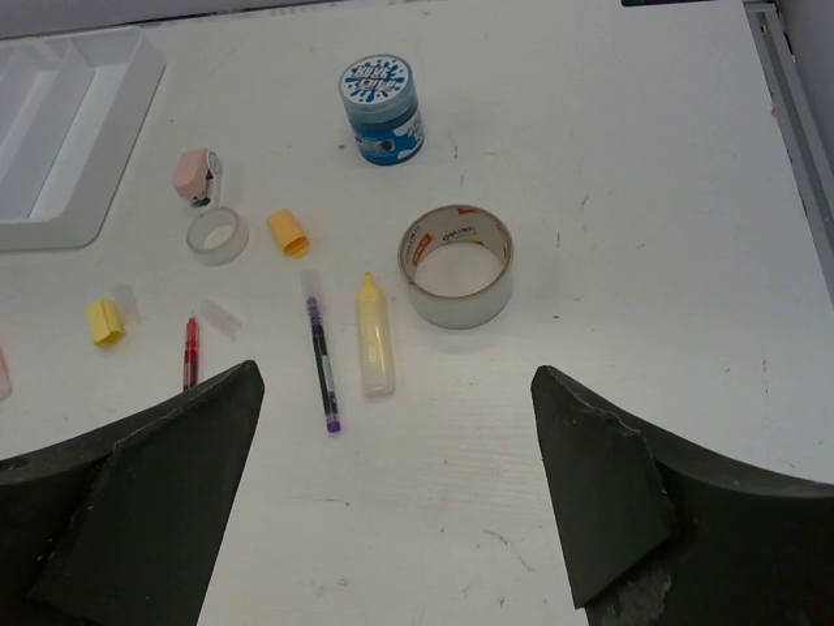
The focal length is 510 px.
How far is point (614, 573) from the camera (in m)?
0.092
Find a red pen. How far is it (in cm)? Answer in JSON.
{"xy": [192, 331], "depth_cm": 42.1}
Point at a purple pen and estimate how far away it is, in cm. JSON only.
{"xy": [308, 277], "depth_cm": 43.3}
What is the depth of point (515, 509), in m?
0.330
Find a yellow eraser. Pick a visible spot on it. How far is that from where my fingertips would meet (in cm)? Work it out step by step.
Where the fingertips would meet: at (395, 377), depth ≈ 14.9 cm
Yellow eraser: at (284, 228), depth ≈ 43.9 cm
Ahead = object depth - fingertip depth = 43.9 - 14.9 = 29.0 cm
Right of the fingertips ≈ -10.8 cm
Down from the fingertips ≈ -9.5 cm
Total distance = sqrt(ahead^2 + right^2 + down^2) = sqrt(29.0^2 + (-10.8)^2 + (-9.5)^2) = 32.4 cm
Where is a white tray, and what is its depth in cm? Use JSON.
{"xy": [76, 91], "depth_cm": 58.4}
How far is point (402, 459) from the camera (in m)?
0.355
